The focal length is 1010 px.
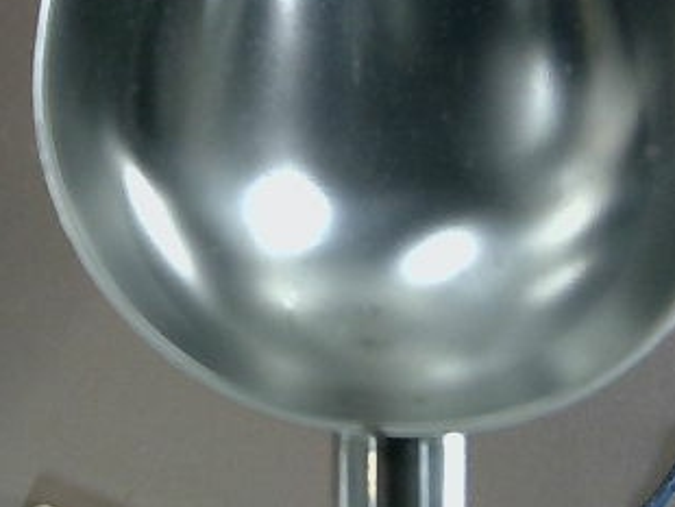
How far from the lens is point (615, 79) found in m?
0.146

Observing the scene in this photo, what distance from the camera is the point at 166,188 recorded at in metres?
0.140

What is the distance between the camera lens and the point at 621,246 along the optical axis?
0.143m

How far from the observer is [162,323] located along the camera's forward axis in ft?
0.446

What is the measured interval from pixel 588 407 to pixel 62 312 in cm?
18.8

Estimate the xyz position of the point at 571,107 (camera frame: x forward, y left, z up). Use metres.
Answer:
(0.143, -0.033, 0.021)

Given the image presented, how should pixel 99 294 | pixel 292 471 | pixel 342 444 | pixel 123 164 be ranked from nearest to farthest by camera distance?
pixel 342 444 → pixel 123 164 → pixel 99 294 → pixel 292 471

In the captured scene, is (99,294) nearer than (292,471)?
Yes

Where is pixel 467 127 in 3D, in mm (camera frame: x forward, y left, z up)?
(139, -18, 18)

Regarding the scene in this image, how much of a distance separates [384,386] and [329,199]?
1.03 inches

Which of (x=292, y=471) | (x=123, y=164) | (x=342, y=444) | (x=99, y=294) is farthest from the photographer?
(x=292, y=471)

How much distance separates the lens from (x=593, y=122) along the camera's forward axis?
14.4 cm

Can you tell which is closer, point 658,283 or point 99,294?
point 658,283

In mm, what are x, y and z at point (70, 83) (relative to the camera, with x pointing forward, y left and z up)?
(145, 39, 25)

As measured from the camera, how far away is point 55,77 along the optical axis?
0.148m

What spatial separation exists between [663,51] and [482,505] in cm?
24.9

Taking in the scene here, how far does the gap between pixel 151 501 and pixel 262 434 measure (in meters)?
0.044

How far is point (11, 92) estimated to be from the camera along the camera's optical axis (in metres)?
0.314

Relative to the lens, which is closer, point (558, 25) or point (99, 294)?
point (558, 25)

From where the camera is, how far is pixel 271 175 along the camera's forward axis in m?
0.138

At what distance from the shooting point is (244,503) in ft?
1.160

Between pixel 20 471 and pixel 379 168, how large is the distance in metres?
0.246

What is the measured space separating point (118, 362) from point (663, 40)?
23.3 centimetres
